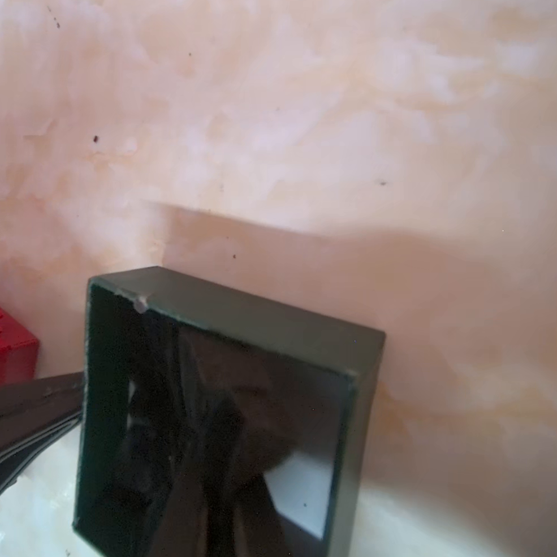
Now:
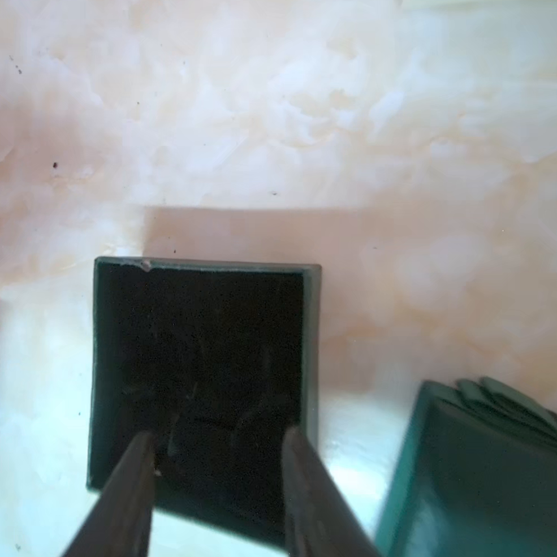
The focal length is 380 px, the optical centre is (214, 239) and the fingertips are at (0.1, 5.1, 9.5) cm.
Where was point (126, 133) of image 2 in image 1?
[174, 96]
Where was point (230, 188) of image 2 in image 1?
[313, 172]
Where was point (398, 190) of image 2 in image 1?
out of view
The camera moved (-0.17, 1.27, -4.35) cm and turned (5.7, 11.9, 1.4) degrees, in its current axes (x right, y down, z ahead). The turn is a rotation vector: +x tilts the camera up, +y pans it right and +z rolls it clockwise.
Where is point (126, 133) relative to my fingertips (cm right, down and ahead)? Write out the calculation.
Same point in image 1: (174, 96)
Lens distortion: small
Without the rotation = (174, 96) rotated by (-5.7, -11.9, -1.4) degrees = (91, 134)
Shift in x = 91 - 126 = -35 px
Pixels from centre = 91 - 214 = -123 px
Depth = (focal length * move right - pixels from centre * move ahead) / shift = (380 * (-0.17) - (-123) * (-4.35)) / (-35) = (-64.6 - 535.05) / (-35) = -599.65 / (-35) = 17.1 cm
Right of the camera: about -4.0 cm
Down from the camera: about -4.4 cm
Offset = (right, down, depth) - fingertips = (-4.0, -4.4, 17.1) - (0.1, 5.1, 9.5) = (-4.1, -9.5, 7.6) cm
Is that point where the fingertips would close? no
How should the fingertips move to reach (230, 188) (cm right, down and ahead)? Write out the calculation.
Same point in image 1: (313, 172)
Lens distortion: small
Without the rotation = (313, 172) rotated by (-5.7, -11.9, -1.4) degrees = (230, 211)
Shift in y = 211 - 188 = 23 px
Pixels from centre = 211 - 239 = -28 px
Depth = (focal length * move down - pixels from centre * move ahead) / shift = (380 * 1.27 - (-28) * (-4.35)) / 23 = (482.6 - 121.8) / 23 = 360.8 / 23 = 15.7 cm
Right of the camera = (x - centre x) * depth / focal length = (230 - 214) * 15.7 / 380 = 0.7 cm
Down from the camera = (y - centre y) * depth / focal length = (188 - 239) * 15.7 / 380 = -2.1 cm
Offset = (right, down, depth) - fingertips = (0.7, -2.1, 15.7) - (0.1, 5.1, 9.5) = (0.6, -7.2, 6.2) cm
Is that point where the fingertips would close? no
